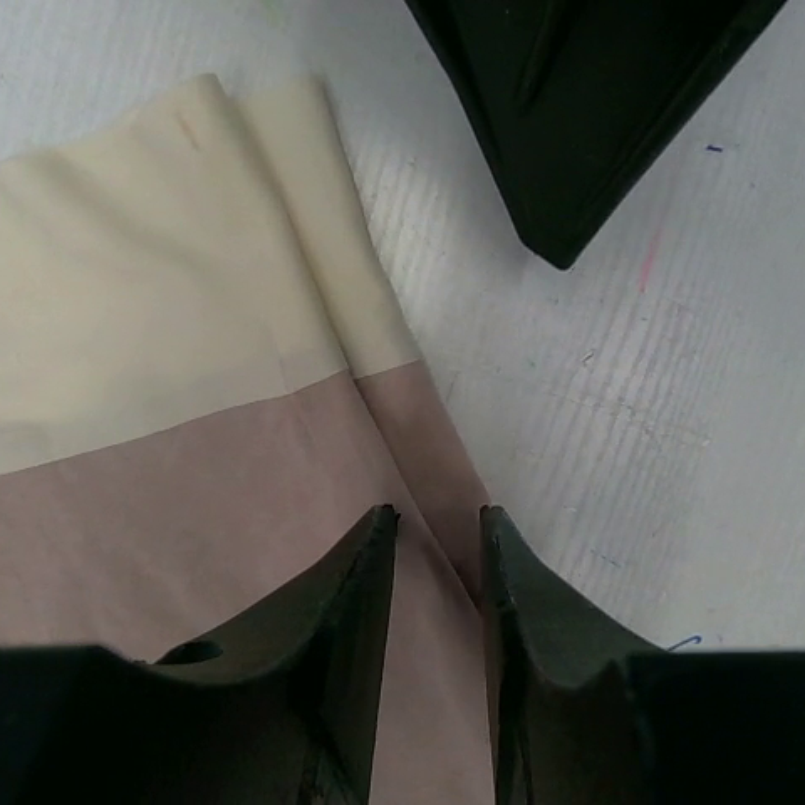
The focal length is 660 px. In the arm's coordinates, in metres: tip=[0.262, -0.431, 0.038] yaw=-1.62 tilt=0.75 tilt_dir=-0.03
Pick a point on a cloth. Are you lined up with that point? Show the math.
Cloth: pixel (180, 389)
Where the gripper would land if it went straight down: (444, 493)
Error right in the image ~ -0.067 m
Error up in the image ~ 0.027 m
Image right, in the arm's axes = (cos(yaw), sin(yaw)) = (cos(-1.62), sin(-1.62)) = (-0.049, -0.999)
Image up, in the arm's axes = (-sin(yaw), cos(yaw)) = (0.999, -0.049)
Move = error right * image right + error up * image up = -0.067 * (-0.049, -0.999) + 0.027 * (0.999, -0.049) = (0.030, 0.066) m
New position = tip + move = (0.262, -0.431) + (0.030, 0.066) = (0.292, -0.365) m
Length of the move = sqrt(0.030**2 + 0.066**2) = 0.072 m
Lined up (within 0.02 m)? 0.072 >= 0.02, so no
